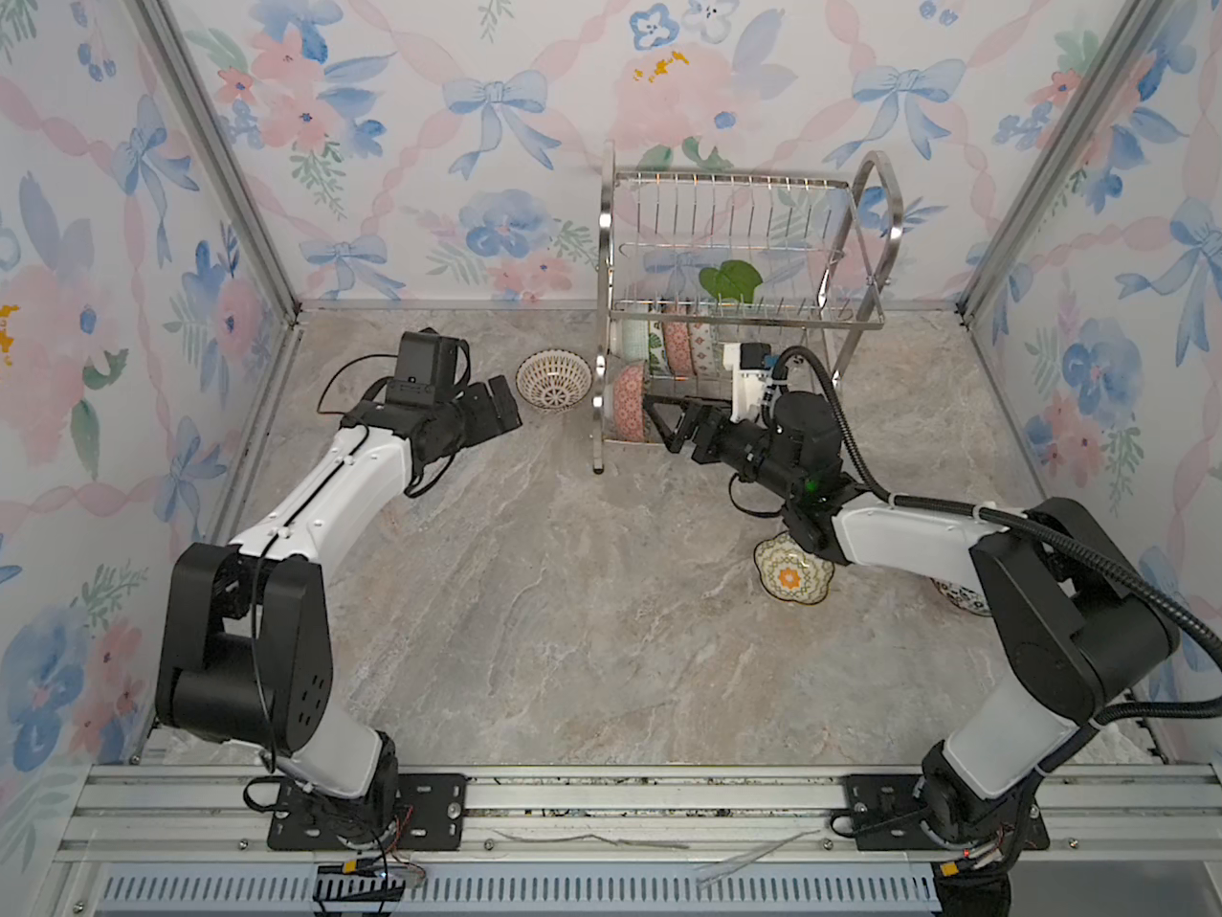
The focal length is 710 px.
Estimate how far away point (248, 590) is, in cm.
48.9
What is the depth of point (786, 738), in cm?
80.9
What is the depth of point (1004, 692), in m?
0.561
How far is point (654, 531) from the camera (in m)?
0.965
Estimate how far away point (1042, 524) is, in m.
0.531
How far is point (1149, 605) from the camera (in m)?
0.408
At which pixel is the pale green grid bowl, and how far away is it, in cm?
(635, 331), 101.7 cm
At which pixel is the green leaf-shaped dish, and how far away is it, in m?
(736, 280), 0.874 m
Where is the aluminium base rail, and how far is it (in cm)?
(702, 828), 75.1 cm
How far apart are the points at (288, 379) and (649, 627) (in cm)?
69.6
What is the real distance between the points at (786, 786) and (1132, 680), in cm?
42.4
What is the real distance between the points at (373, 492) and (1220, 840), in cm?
93.1
